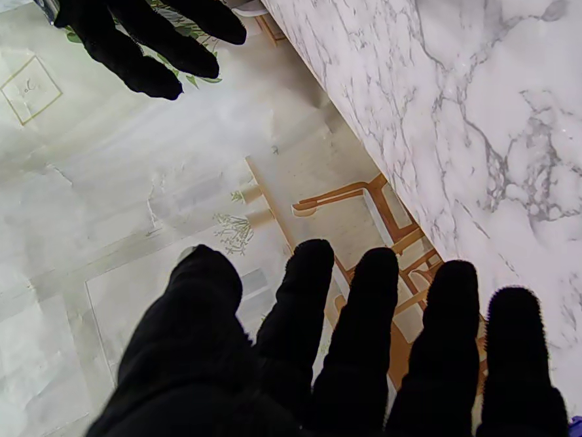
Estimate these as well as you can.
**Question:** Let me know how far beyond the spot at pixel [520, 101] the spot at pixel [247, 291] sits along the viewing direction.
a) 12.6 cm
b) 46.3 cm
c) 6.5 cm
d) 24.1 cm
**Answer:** b)

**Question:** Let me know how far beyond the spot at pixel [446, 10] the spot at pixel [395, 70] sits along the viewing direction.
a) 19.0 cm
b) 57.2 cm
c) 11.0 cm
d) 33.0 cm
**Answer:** c)

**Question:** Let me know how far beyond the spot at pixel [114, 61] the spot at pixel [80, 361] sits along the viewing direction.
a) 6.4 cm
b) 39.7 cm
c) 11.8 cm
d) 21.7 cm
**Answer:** b)

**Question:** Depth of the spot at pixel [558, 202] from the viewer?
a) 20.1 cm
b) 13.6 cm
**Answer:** a)

